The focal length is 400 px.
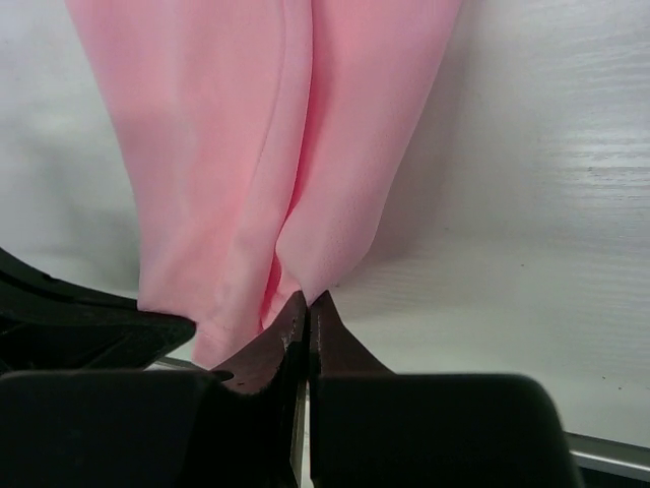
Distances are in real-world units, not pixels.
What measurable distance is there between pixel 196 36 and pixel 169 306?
0.14 metres

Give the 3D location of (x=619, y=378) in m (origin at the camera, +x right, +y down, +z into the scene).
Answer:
(0.133, 0.060, 0.181)

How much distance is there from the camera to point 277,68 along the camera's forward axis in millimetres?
171

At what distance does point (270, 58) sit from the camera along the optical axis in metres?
0.17

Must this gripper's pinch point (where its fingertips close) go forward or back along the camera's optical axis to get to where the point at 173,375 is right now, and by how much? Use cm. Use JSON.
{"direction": "back", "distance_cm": 11.5}

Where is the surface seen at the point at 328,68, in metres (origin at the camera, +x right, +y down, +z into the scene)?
(0.001, -0.073, 0.164)

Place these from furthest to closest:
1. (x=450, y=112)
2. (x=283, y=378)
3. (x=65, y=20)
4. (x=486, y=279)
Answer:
(x=65, y=20) > (x=486, y=279) > (x=450, y=112) > (x=283, y=378)

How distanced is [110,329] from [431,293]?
171 millimetres

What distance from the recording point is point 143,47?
0.19m

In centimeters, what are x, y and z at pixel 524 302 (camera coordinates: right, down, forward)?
(9.1, 2.5, 18.3)

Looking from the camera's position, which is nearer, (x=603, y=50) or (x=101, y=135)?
(x=603, y=50)

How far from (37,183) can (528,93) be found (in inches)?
12.49

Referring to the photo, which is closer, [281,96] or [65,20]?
[281,96]

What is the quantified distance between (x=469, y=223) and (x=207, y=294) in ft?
0.48

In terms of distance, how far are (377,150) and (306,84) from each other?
0.133 feet

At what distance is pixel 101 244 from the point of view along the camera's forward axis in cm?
28.9

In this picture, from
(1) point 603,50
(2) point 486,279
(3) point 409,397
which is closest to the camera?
(3) point 409,397

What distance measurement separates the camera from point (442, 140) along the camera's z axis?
0.17 meters

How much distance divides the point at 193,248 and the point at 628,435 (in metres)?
0.24

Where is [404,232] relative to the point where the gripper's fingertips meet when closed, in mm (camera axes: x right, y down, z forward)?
(42, -26, 42)

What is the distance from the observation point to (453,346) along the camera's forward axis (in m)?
0.21

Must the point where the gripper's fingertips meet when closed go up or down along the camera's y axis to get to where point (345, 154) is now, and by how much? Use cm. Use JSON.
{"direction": "up", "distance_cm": 5.9}

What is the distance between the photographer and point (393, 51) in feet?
0.49

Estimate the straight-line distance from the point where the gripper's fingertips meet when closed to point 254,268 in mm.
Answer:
60

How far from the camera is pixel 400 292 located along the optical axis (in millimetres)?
207

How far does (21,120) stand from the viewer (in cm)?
26.4

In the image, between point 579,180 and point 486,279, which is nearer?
point 579,180
